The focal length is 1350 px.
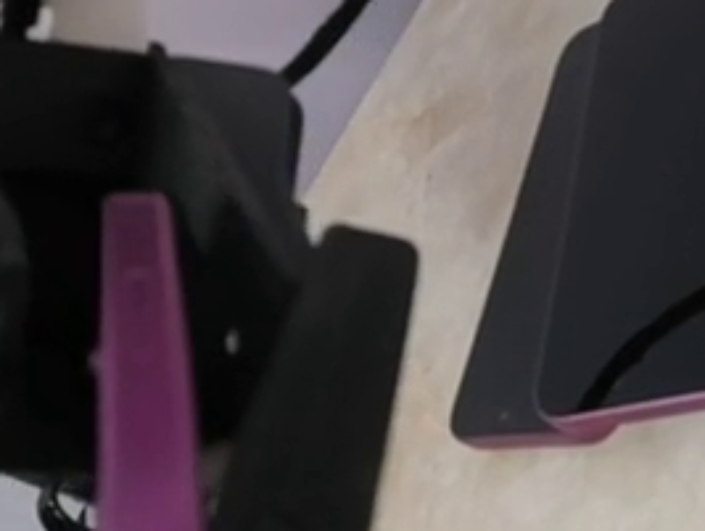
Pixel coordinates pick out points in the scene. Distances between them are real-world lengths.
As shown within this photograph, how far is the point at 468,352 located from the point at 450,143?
0.137m

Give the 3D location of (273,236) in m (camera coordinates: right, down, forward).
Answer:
(-0.009, -0.003, 0.155)

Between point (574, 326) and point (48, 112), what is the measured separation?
0.647ft

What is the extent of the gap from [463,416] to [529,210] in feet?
0.229

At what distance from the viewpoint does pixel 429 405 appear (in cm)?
45.5

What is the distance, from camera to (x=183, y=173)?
18.9 centimetres

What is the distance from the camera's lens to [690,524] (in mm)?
313

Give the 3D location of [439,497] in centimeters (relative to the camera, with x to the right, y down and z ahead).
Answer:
(2.8, 7.3, 42.2)

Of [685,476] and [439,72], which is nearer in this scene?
[685,476]

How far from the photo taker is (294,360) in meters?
0.107

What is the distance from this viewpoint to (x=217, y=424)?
170 millimetres

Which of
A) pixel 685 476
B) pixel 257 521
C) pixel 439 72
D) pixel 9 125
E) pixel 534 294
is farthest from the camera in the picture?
pixel 439 72

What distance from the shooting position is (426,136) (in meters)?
0.560

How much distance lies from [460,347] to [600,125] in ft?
0.321

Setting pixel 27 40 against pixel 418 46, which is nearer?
pixel 27 40

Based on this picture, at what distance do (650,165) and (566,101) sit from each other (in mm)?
75

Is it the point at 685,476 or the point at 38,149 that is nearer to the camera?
the point at 38,149

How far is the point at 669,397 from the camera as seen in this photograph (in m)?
0.323

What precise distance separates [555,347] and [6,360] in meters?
0.250

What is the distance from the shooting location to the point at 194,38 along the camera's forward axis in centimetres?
66.8

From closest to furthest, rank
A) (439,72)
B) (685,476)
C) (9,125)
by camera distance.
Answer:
(9,125), (685,476), (439,72)

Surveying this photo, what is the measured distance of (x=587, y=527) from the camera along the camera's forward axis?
0.347 m

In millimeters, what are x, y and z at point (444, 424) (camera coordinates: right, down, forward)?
(31, 52, 442)
